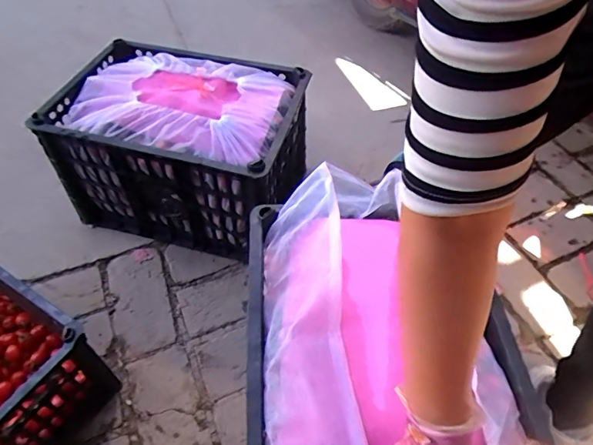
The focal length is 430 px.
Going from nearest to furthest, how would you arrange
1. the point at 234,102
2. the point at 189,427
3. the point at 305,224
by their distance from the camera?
the point at 305,224 → the point at 189,427 → the point at 234,102

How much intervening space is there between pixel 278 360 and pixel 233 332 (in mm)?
347

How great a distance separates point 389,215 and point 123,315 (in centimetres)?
56.4

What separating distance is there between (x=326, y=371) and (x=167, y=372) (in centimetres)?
41.8

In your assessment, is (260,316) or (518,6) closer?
(518,6)

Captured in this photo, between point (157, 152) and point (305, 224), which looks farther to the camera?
point (157, 152)

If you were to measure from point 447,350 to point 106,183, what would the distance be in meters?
0.76

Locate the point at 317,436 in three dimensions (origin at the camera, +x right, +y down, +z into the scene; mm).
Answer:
(23, 229, 460)

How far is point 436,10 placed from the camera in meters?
0.24

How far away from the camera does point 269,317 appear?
1.870 ft

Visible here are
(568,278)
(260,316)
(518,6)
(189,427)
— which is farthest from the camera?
(568,278)

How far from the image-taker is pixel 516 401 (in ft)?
1.69

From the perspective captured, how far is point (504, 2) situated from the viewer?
0.22m

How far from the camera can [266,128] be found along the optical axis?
32.09 inches

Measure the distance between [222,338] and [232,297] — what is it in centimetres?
9.1

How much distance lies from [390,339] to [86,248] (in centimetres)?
73.1

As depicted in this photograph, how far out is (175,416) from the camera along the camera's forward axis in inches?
29.43

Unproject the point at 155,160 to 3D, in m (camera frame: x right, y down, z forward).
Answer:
(-0.252, -0.111, 0.772)

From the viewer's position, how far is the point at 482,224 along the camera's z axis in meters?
0.32

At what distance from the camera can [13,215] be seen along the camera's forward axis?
1020mm

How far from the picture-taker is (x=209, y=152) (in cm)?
76.9

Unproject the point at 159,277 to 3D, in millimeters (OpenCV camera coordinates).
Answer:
(-291, 116, 910)

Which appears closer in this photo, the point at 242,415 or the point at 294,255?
the point at 294,255
